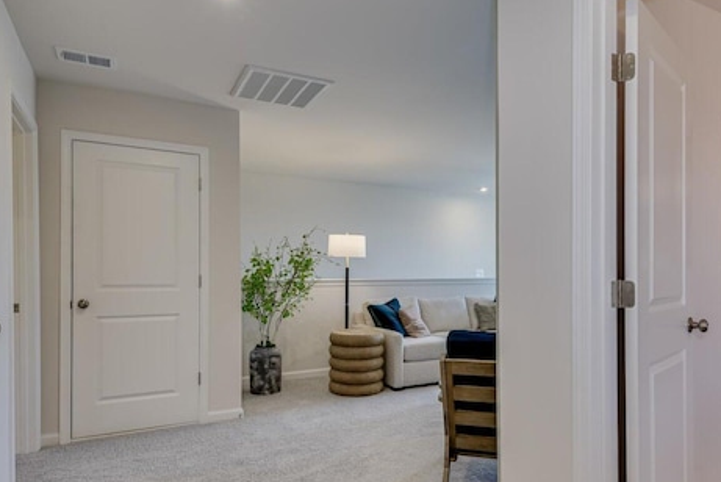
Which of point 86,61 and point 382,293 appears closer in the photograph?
point 86,61

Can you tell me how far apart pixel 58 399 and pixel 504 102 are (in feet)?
10.5

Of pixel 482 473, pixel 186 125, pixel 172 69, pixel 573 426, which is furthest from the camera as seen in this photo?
pixel 186 125

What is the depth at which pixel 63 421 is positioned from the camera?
10.6 ft

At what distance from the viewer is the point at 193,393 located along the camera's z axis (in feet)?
11.8

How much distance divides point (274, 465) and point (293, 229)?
3.28 metres

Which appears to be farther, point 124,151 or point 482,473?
point 124,151

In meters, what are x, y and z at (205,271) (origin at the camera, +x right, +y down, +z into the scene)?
(-1.12, 0.23, 3.68)

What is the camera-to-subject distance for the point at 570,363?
1.51 metres

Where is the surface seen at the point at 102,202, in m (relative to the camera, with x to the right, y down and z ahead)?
(-1.71, -0.25, 3.43)

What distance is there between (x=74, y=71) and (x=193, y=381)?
2139 mm

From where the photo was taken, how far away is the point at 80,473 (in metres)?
2.72

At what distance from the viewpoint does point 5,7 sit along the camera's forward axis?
2417mm

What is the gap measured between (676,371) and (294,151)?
3.73 meters

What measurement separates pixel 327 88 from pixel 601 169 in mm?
2195

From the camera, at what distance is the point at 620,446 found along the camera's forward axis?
1.48m

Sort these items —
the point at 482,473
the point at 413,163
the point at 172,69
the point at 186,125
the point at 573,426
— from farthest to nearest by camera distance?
the point at 413,163, the point at 186,125, the point at 172,69, the point at 482,473, the point at 573,426

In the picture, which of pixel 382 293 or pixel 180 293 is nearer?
pixel 180 293

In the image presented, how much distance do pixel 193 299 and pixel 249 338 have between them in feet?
4.76

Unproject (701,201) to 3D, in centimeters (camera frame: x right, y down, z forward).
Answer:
(151, -17, 216)

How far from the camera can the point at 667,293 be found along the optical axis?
1658 millimetres

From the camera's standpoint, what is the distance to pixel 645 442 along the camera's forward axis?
1504mm

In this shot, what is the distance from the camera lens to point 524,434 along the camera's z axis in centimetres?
166
